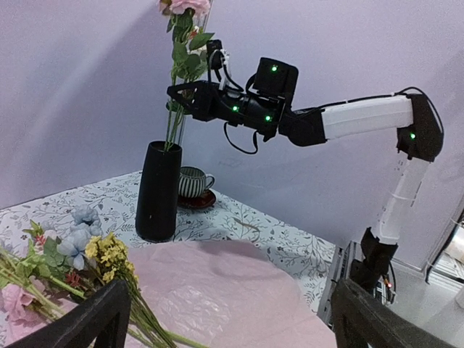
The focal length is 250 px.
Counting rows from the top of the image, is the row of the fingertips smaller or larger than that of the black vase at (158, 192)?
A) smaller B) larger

B)

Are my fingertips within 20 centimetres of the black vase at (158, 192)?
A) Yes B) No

B)

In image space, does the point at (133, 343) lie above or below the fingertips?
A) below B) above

A)

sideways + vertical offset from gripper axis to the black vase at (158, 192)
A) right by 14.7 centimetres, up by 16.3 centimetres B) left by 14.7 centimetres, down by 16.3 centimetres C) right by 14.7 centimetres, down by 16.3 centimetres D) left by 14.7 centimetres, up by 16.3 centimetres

B)

